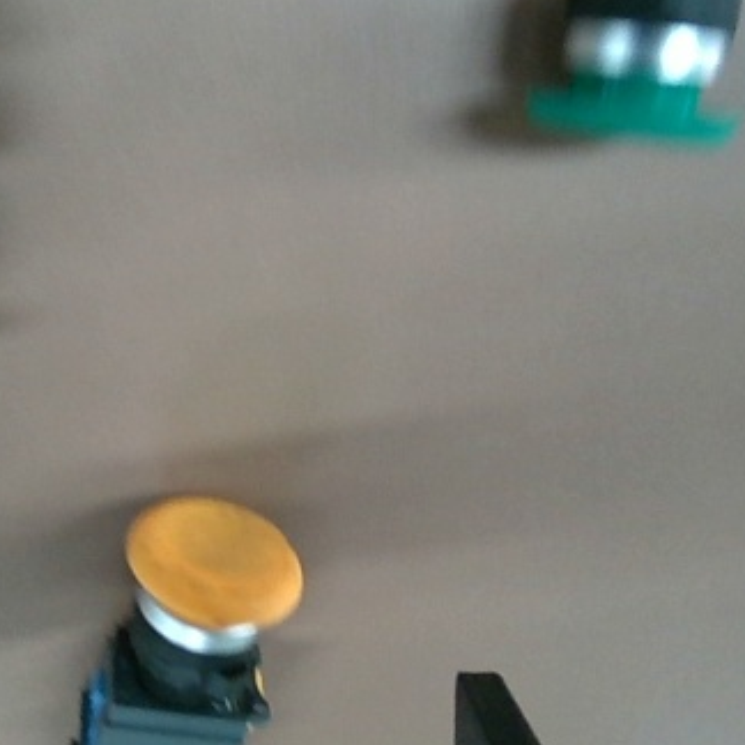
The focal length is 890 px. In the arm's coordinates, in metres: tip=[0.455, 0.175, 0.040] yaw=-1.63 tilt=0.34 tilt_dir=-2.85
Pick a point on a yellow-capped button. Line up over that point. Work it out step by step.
Yellow-capped button: pixel (212, 562)
Where the gripper would land: (190, 621)
Error right in the picture ≈ 0.006 m
Error up in the picture ≈ 0.008 m
Picture right, in the arm's axes = (cos(yaw), sin(yaw)) = (cos(-1.63), sin(-1.63)) = (-0.059, -0.998)
Picture up, in the arm's axes = (-sin(yaw), cos(yaw)) = (0.998, -0.059)
Move = error right × picture right + error up × picture up = 0.006 × (-0.059, -0.998) + 0.008 × (0.998, -0.059) = (0.008, -0.006) m
Goal = tip + move = (0.455, 0.175) + (0.008, -0.006) = (0.463, 0.169) m
Length of the move = √(0.008² + (-0.006)²) = 0.010 m
Lined up before the move (within 0.02 m)? 0.010 < 0.02, so yes
